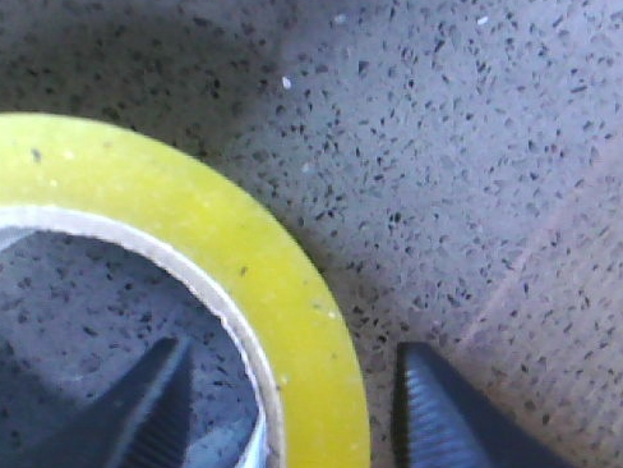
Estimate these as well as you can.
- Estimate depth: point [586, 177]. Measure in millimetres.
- 150 mm
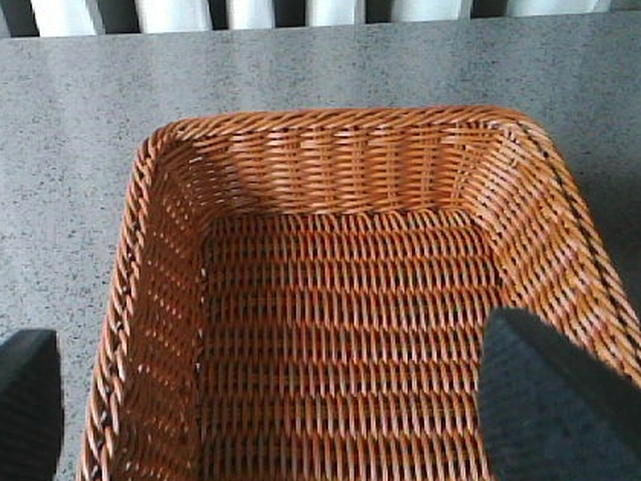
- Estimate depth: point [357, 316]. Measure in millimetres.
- 422 mm
